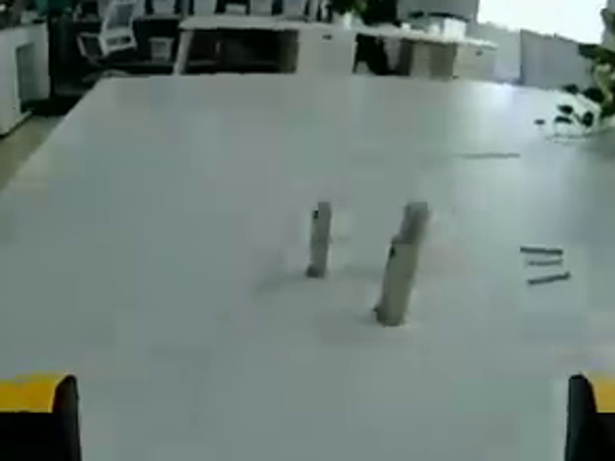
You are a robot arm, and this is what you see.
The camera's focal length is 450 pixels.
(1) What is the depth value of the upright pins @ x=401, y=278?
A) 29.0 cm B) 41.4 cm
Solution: A) 29.0 cm
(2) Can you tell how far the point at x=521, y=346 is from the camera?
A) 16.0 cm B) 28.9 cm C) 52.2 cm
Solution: B) 28.9 cm
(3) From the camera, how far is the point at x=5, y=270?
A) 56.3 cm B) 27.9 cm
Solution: B) 27.9 cm
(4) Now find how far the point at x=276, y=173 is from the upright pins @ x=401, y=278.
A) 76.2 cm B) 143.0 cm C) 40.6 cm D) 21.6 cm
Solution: D) 21.6 cm
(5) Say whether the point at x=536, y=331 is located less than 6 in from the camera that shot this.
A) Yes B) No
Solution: B) No
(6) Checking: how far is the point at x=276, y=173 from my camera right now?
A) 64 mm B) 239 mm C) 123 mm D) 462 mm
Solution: D) 462 mm
